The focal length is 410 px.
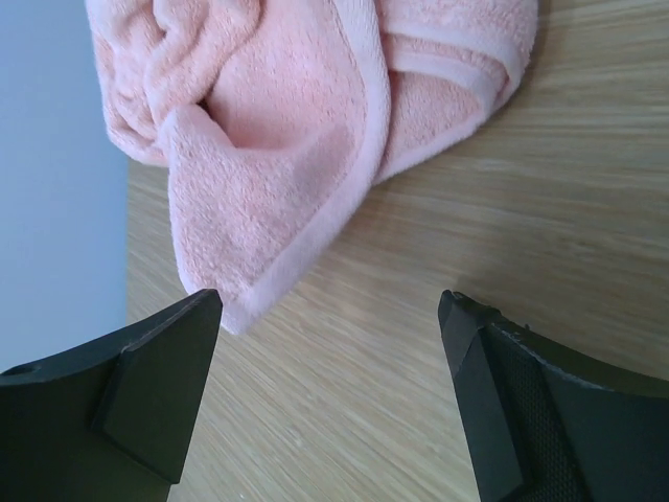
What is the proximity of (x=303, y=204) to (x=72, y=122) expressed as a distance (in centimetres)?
41.5

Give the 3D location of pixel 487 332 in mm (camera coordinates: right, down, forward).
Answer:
(39, 21, 106)

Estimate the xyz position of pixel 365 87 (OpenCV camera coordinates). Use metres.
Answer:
(0.011, -0.060, 0.149)

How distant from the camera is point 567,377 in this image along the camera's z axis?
72 millimetres

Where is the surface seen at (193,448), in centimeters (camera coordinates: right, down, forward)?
(-12.1, 16.8, 34.5)

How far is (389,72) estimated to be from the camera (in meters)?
0.15

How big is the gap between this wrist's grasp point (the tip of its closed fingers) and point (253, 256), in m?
0.04

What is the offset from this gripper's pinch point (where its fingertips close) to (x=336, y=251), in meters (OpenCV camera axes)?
(0.003, -0.018, 0.049)

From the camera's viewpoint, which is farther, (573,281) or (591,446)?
(573,281)

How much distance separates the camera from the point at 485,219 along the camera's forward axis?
14.0cm

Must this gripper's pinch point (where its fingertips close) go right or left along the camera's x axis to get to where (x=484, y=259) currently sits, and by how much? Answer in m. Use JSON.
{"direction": "right", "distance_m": 0.054}

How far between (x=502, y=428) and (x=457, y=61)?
0.333ft

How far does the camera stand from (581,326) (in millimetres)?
120

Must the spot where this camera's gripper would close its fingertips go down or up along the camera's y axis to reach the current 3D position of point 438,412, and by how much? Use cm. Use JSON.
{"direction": "down", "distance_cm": 4.5}

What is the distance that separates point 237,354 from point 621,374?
0.24m

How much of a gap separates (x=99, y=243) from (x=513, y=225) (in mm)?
500

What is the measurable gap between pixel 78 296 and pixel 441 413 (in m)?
0.49

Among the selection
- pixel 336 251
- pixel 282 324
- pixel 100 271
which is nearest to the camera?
pixel 336 251

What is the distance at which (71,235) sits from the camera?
18.72 inches

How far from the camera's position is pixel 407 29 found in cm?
12.9

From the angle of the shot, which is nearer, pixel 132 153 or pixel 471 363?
pixel 471 363

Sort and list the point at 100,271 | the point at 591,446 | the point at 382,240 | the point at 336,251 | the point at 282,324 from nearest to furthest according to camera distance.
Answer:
the point at 591,446 < the point at 382,240 < the point at 336,251 < the point at 282,324 < the point at 100,271

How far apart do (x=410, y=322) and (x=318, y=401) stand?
80mm

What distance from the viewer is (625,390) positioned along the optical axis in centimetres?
6.1

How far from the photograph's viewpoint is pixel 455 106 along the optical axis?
13.4cm

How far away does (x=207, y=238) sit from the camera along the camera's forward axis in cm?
17.1

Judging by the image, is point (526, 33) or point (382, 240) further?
point (382, 240)
